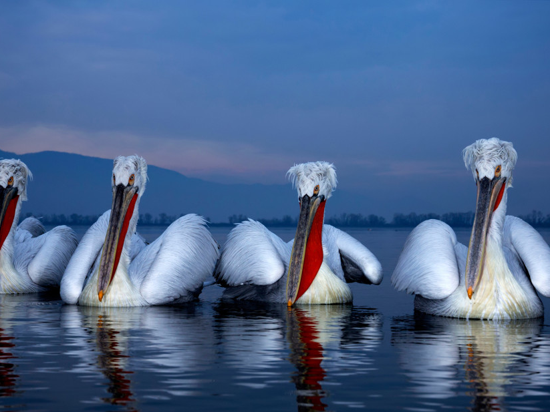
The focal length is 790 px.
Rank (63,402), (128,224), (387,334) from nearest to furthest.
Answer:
(63,402), (387,334), (128,224)

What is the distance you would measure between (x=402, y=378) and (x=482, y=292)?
7.64ft

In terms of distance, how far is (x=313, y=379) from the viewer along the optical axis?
159 inches

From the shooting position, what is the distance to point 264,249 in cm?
731

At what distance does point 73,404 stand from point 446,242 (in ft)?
13.1

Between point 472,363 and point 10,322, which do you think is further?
point 10,322

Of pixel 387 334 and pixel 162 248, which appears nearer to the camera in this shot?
pixel 387 334

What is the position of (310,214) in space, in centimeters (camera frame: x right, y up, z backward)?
(32, -7, -708)

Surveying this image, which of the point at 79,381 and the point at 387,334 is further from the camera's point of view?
the point at 387,334

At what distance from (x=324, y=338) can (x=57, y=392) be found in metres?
2.18

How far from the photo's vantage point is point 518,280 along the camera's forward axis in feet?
21.3

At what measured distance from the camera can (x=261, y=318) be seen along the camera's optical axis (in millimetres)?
6562

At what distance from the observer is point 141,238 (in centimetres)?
874

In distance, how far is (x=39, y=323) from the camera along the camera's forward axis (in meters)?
6.10

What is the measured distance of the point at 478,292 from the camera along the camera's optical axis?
6.22 m

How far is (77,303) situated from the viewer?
721 centimetres

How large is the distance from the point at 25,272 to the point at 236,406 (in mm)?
5783

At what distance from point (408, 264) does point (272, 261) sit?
1.27 meters

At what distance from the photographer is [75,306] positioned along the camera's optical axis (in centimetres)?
729

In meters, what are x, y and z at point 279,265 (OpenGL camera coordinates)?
(0.04, -0.54, -7.15)

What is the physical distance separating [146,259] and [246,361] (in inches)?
125

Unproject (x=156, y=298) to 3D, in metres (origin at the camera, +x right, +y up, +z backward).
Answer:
(-1.05, -0.82, -6.99)

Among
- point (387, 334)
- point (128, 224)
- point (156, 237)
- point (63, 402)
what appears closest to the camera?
point (63, 402)
